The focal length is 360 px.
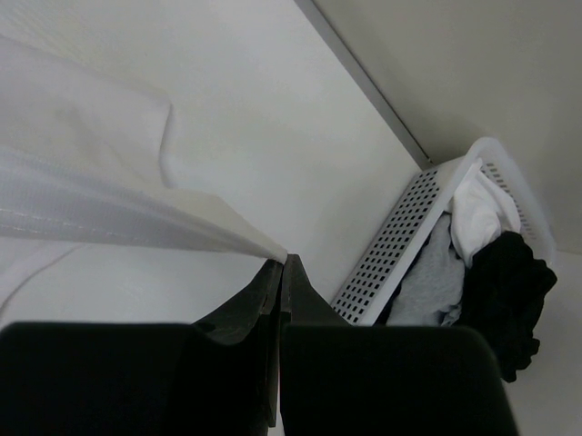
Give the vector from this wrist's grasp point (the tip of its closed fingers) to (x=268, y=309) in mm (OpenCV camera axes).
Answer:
(-2, 4, -62)

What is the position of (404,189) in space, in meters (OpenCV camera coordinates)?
(0.143, -0.035, 0.485)

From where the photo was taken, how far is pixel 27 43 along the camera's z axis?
271mm

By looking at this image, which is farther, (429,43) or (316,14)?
(316,14)

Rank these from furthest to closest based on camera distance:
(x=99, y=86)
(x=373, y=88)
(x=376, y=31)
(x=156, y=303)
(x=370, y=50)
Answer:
(x=373, y=88), (x=370, y=50), (x=376, y=31), (x=156, y=303), (x=99, y=86)

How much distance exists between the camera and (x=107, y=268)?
316 millimetres

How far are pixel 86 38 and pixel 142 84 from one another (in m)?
0.052

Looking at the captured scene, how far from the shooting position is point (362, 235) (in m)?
0.458

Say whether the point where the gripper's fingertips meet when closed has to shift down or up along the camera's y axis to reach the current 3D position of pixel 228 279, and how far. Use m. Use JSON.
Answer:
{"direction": "down", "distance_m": 0.048}

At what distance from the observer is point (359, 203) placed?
45.1 centimetres

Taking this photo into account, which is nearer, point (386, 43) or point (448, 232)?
point (386, 43)

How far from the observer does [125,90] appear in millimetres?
308

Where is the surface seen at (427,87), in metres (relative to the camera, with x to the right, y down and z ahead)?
(0.150, -0.149, 0.414)

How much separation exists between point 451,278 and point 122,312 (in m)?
0.336

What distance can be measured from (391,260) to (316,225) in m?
0.094

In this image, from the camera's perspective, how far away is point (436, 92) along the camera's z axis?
41.2 cm

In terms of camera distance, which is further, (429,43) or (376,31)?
(376,31)

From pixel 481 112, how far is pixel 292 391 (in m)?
0.437

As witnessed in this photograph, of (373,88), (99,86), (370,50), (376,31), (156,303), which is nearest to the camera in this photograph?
(99,86)

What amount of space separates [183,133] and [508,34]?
301 mm

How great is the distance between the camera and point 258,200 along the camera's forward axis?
0.383 m

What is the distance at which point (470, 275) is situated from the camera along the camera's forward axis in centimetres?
41.8

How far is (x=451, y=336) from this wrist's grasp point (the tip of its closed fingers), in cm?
11.8

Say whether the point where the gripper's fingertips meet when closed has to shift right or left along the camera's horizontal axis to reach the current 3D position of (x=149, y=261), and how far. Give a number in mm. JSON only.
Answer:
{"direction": "left", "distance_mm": 134}

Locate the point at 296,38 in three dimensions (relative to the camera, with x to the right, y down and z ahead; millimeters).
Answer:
(-3, -191, 384)

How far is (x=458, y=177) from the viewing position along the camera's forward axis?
15.26 inches

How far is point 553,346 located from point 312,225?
1.157ft
